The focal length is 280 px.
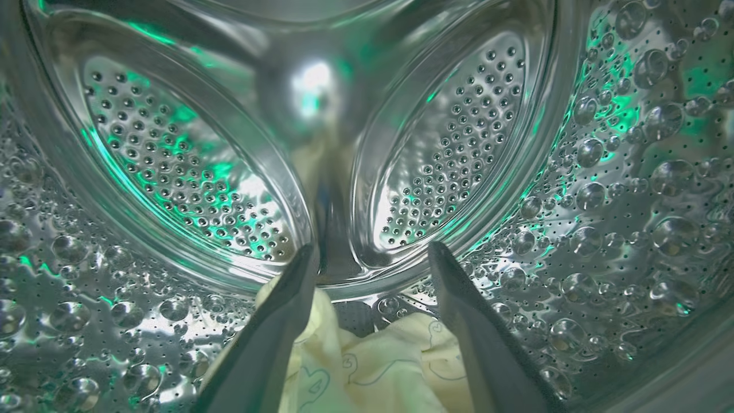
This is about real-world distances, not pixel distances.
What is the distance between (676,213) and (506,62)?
0.571 feet

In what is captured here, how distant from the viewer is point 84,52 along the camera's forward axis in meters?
0.225

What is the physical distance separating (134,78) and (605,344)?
1.455 feet

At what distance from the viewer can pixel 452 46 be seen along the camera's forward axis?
255 mm

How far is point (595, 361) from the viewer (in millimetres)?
198

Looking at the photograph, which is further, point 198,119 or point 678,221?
point 198,119

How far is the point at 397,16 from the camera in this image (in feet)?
0.756

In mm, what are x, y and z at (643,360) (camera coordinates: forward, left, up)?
(174, -183, -108)

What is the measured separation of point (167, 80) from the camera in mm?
250

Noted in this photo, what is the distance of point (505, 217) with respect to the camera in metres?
0.294

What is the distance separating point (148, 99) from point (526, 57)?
35.4 centimetres

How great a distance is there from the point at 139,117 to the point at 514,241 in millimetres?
388

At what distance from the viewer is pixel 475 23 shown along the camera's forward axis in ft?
0.808

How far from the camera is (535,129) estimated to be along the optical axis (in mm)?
267

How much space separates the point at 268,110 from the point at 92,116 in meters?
0.166

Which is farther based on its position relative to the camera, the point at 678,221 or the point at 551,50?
the point at 551,50

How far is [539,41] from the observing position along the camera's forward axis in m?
0.243

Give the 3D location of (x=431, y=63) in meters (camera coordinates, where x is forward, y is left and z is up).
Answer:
(0.262, -0.061, 0.126)

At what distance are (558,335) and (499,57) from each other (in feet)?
0.809

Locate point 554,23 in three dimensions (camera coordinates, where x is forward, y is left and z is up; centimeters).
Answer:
(23.0, -15.9, 14.8)
